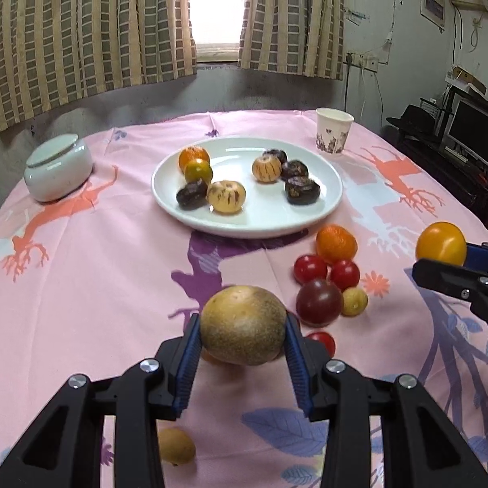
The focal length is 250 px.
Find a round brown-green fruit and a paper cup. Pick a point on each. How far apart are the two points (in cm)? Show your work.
Round brown-green fruit: at (244, 325), depth: about 9.9 cm
Paper cup: at (333, 130), depth: about 37.7 cm
Gap in the image plane: about 29.8 cm
Depth gap = 37.7 - 9.9 = 27.8 cm
Distance = sqrt(gap in the image plane^2 + depth gap^2) = sqrt(29.8^2 + 27.8^2) = 40.8 cm
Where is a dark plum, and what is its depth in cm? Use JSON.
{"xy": [319, 303], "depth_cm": 18.4}
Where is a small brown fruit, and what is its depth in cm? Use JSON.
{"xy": [176, 446], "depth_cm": 11.7}
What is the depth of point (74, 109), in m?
0.716
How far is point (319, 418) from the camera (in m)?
0.064
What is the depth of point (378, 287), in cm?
22.7
